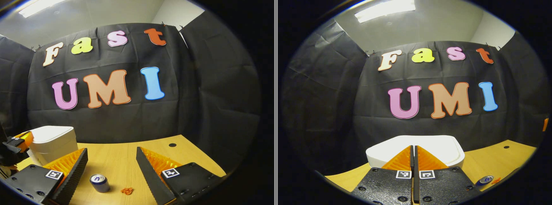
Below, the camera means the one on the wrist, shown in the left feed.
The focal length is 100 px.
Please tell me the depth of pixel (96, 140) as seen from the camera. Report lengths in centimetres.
79.6 cm

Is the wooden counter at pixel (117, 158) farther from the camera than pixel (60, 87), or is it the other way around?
pixel (60, 87)

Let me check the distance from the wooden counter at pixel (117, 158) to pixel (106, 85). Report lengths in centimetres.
62.5 cm

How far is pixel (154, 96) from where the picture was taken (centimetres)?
82.9 cm

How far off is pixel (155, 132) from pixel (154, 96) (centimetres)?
33.0 cm

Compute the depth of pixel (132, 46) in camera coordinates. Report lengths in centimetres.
84.4 cm

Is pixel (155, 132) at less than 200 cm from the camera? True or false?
true

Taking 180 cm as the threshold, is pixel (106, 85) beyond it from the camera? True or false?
false

